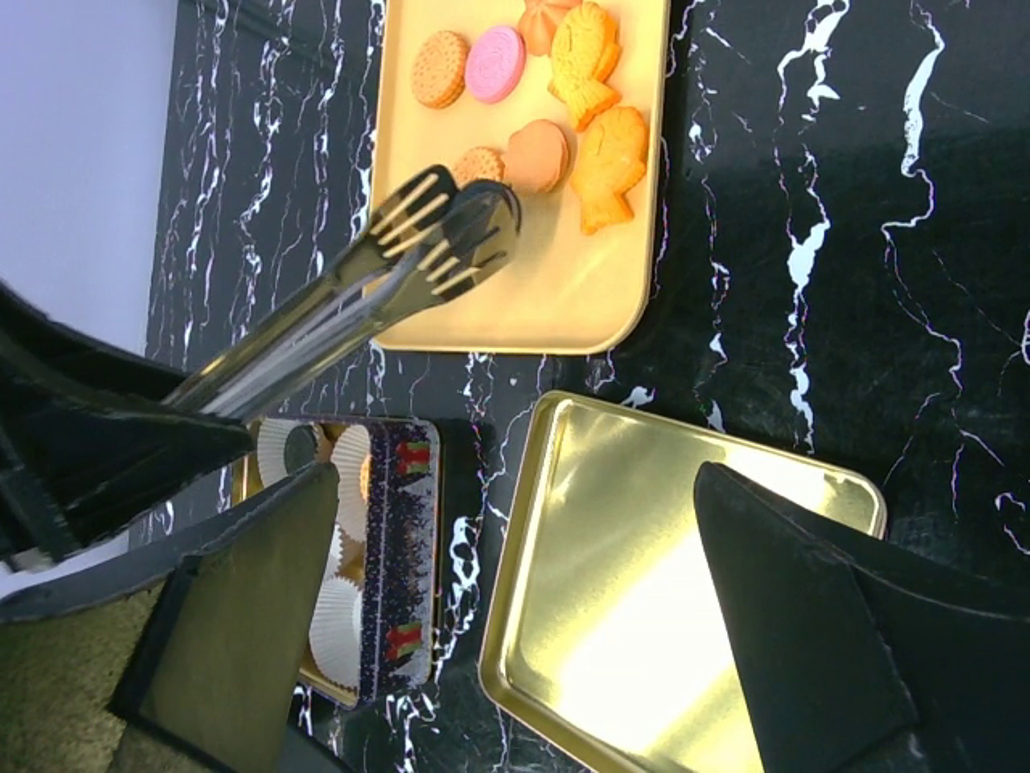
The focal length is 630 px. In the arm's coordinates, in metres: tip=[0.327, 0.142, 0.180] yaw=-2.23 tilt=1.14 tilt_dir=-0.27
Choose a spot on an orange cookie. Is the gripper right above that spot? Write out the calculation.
Orange cookie: at (438, 73)
Going straight down, the gripper lands at: (759, 471)
Error right in the picture ≈ -0.180 m
Error up in the picture ≈ 0.257 m
Picture right, in the arm's axes = (cos(yaw), sin(yaw)) = (cos(-2.23), sin(-2.23)) = (-0.612, -0.790)
Picture up, in the arm's axes = (-sin(yaw), cos(yaw)) = (0.790, -0.612)
Move = error right × picture right + error up × picture up = -0.180 × (-0.612, -0.790) + 0.257 × (0.790, -0.612) = (0.313, -0.015) m
Goal = tip + move = (0.327, 0.142) + (0.313, -0.015) = (0.640, 0.127) m
Length of the move = √(0.313² + (-0.015)²) = 0.313 m
Lined up (within 0.02 m)? 0.313 ≥ 0.02, so no
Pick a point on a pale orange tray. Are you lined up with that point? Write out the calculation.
Pale orange tray: at (570, 297)
Going straight down, the gripper lands at: (759, 471)
Error right in the picture ≈ -0.094 m
Error up in the picture ≈ 0.095 m
Picture right, in the arm's axes = (cos(yaw), sin(yaw)) = (cos(-2.23), sin(-2.23)) = (-0.612, -0.790)
Picture up, in the arm's axes = (-sin(yaw), cos(yaw)) = (0.790, -0.612)
Move = error right × picture right + error up × picture up = -0.094 × (-0.612, -0.790) + 0.095 × (0.790, -0.612) = (0.133, 0.016) m
Goal = tip + move = (0.327, 0.142) + (0.133, 0.016) = (0.460, 0.158) m
Length of the move = √(0.133² + 0.016²) = 0.134 m
Lined up (within 0.02 m)? 0.134 ≥ 0.02, so no
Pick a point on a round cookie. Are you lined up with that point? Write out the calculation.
Round cookie: at (494, 65)
Going straight down, the gripper lands at: (759, 471)
Error right in the picture ≈ -0.135 m
Error up in the picture ≈ 0.245 m
Picture right, in the arm's axes = (cos(yaw), sin(yaw)) = (cos(-2.23), sin(-2.23)) = (-0.612, -0.790)
Picture up, in the arm's axes = (-sin(yaw), cos(yaw)) = (0.790, -0.612)
Move = error right × picture right + error up × picture up = -0.135 × (-0.612, -0.790) + 0.245 × (0.790, -0.612) = (0.276, -0.043) m
Goal = tip + move = (0.327, 0.142) + (0.276, -0.043) = (0.603, 0.099) m
Length of the move = √(0.276² + (-0.043)²) = 0.279 m
Lined up (within 0.02 m)? 0.279 ≥ 0.02, so no
